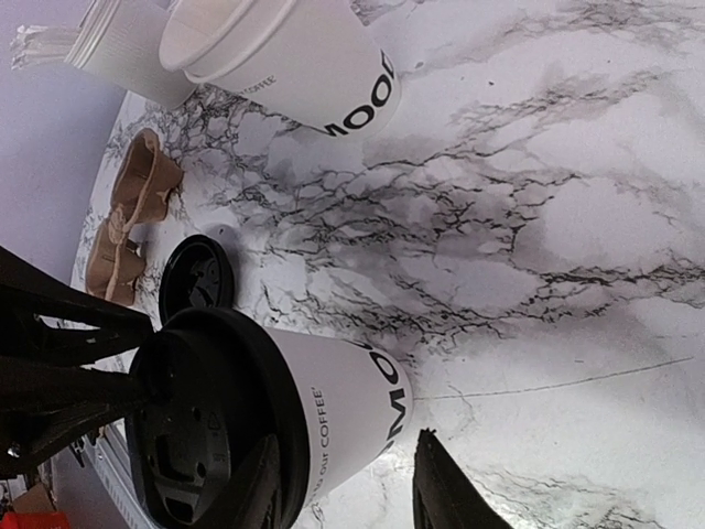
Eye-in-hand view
sideways and up-down end effector shift to the white cup located at (302, 57) (cm): 1.9 left / 10.2 up
the black lid located at (199, 278) L-R distance from jaws (cm): 12.1 left
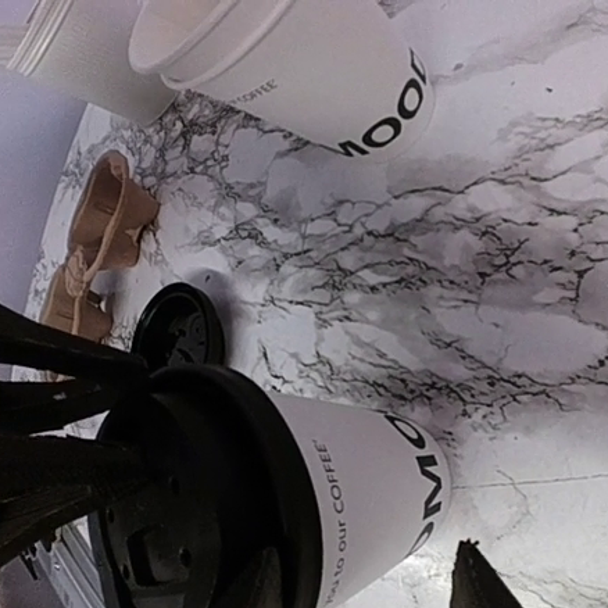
sideways and up-down end effector shift to the white cup located at (325, 70) (cm): 1.4 left / 10.4 up
the black lid located at (181, 326) L-R distance from jaws (cm): 12.1 left
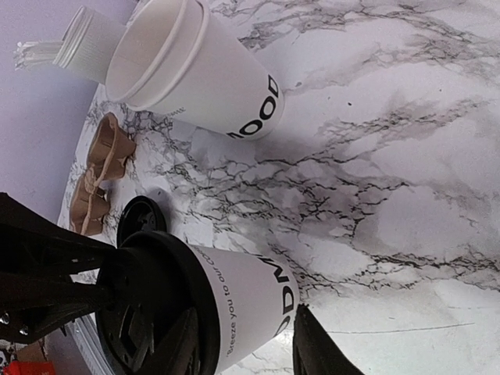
the black lid located at (141, 215) L-R distance from jaws (cm): 12.6 left
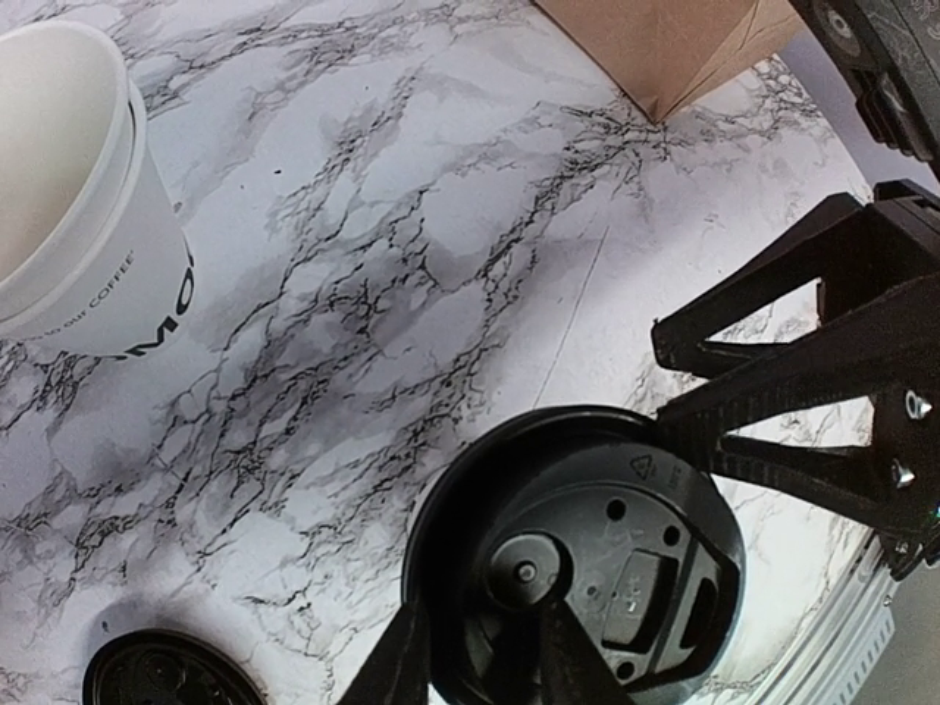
the white cup located at (115, 279) L-R distance from jaws (cm): 10.2 left
